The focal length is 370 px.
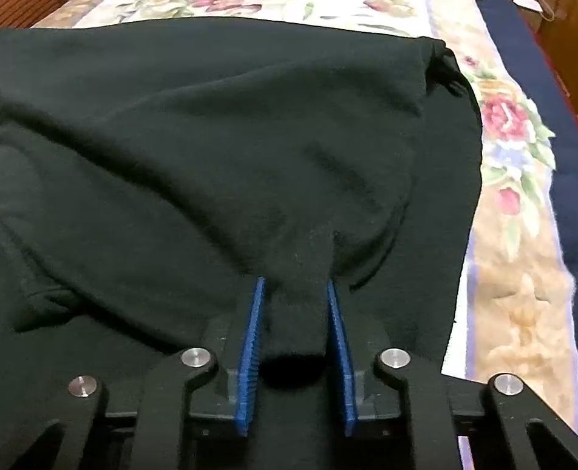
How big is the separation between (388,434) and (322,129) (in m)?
0.147

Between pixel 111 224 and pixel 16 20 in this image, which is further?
pixel 16 20

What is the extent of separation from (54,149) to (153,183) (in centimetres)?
7.5

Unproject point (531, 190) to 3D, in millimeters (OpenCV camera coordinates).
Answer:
(384, -59, 513)

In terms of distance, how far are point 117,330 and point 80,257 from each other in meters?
0.036

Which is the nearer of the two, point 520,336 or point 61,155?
point 61,155

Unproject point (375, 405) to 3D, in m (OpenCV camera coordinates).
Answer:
(0.016, 0.034, 0.068)

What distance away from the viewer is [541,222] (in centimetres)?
48.4

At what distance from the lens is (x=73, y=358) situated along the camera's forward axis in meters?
0.135

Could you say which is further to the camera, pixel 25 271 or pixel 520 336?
pixel 520 336

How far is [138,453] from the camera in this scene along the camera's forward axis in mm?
52

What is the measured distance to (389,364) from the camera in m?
0.075

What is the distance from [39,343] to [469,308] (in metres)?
0.444

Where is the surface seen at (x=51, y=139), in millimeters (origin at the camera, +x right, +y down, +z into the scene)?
(-138, -51, 184)

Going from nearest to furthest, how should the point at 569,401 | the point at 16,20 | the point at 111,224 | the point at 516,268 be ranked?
the point at 111,224, the point at 569,401, the point at 516,268, the point at 16,20

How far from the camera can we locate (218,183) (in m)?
0.164

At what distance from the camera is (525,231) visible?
1.567 ft

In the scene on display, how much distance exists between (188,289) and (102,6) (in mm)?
1139

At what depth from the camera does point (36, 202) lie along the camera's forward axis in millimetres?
163

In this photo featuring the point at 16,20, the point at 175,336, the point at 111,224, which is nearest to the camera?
the point at 175,336

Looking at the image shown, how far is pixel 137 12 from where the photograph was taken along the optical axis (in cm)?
85.4

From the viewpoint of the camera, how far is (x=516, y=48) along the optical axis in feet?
2.388
